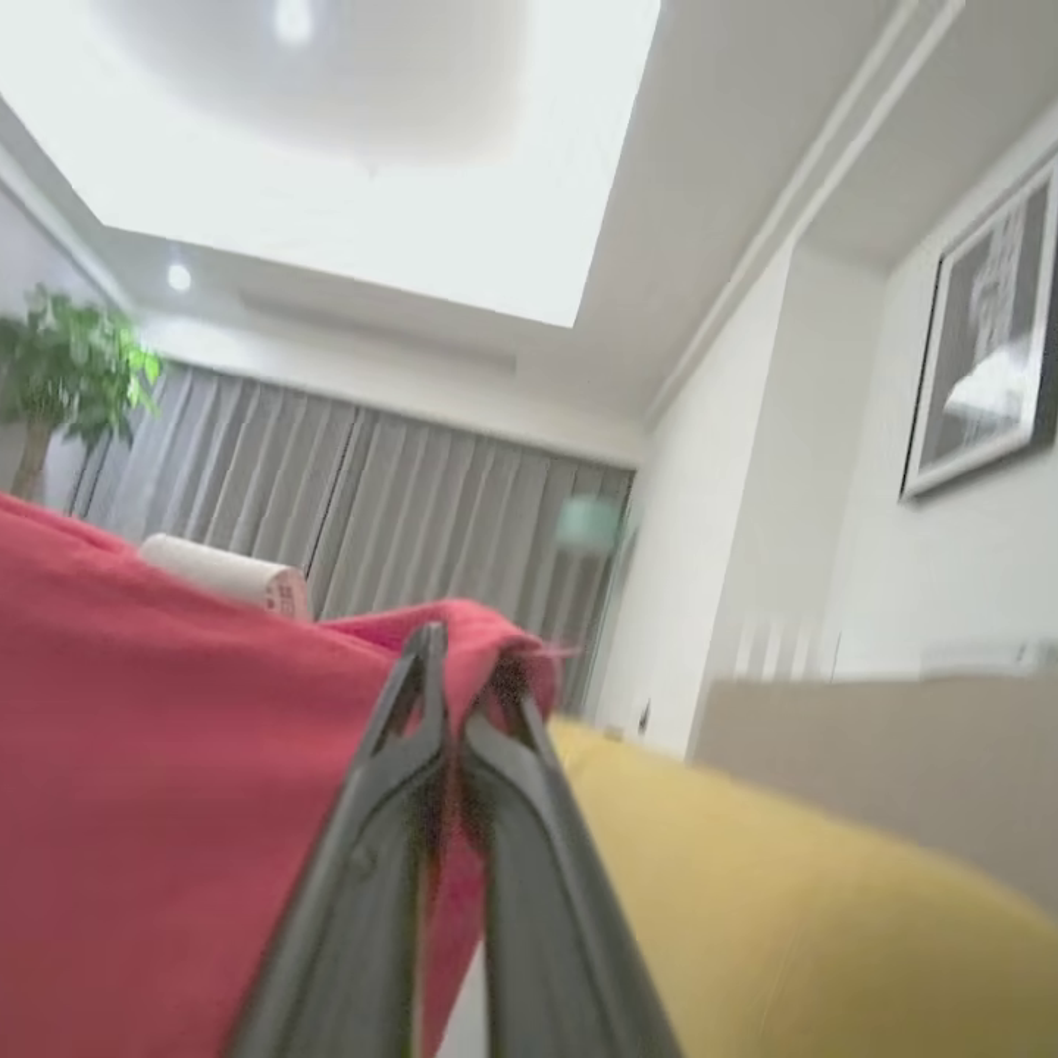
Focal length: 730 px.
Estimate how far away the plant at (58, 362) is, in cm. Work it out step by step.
Physical size ~ 71.9 cm
Edges: (29, 295), (96, 449)
Size in pixels = sqrt((96 - 29)**2 + (449 - 295)**2) = 168 px
Depth = focal length * physical size / size in pixels = 730 * 71.9 / 168 = 312.4 cm
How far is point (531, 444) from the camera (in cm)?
394.2
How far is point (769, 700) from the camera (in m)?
1.443
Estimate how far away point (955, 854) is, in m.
0.801
